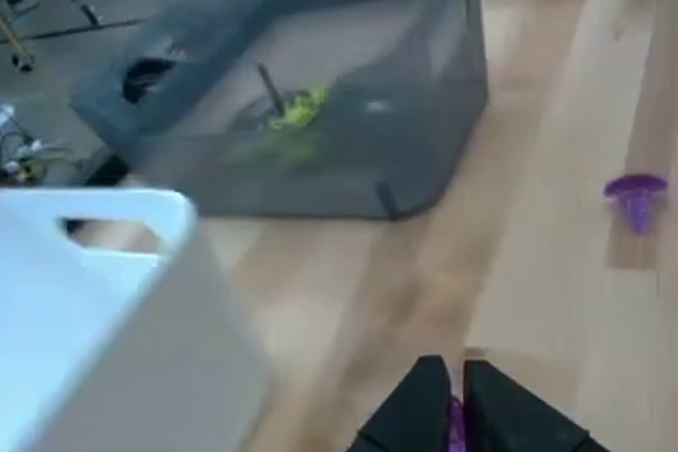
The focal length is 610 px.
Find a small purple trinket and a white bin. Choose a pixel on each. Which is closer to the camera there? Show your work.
Small purple trinket: at (634, 189), depth ≈ 24.0 cm
White bin: at (66, 393), depth ≈ 15.1 cm
Compare the depths: 15.1 < 24.0
Closer: white bin
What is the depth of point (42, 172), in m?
2.516
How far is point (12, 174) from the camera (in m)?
2.562
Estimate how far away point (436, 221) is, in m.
0.279
